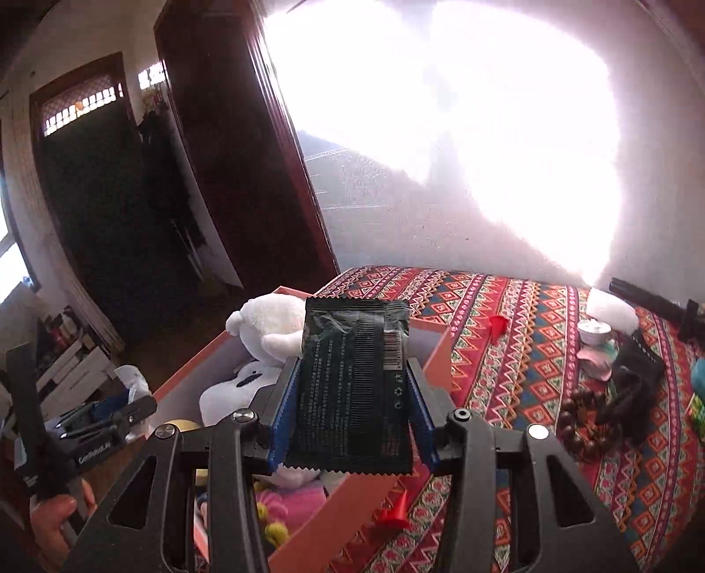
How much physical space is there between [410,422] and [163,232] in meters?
2.146

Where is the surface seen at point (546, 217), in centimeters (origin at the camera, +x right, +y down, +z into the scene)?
(41.2, -15.3, 43.8)

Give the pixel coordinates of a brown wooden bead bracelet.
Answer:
(582,423)

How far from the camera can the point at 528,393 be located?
0.925 ft

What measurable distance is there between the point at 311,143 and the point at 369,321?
76.4 centimetres

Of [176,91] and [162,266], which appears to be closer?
[176,91]

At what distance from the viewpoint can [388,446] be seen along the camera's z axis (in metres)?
0.092

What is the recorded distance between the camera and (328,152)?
70.5 centimetres

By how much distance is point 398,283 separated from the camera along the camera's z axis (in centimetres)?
60.3

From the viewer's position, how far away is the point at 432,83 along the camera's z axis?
16.72 inches

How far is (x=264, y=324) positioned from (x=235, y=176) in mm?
988

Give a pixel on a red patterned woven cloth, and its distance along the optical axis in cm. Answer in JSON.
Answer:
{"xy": [507, 353], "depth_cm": 35.0}

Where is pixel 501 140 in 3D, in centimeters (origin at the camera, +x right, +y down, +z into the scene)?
(30.5, -30.1, 41.5)

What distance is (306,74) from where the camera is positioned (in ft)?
1.887

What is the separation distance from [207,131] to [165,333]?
1516 mm

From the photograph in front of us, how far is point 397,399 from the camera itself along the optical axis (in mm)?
101

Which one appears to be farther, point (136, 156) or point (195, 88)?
point (136, 156)

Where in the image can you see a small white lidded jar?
(592, 330)

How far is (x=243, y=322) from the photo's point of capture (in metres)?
0.329

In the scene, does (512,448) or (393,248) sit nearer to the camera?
(512,448)
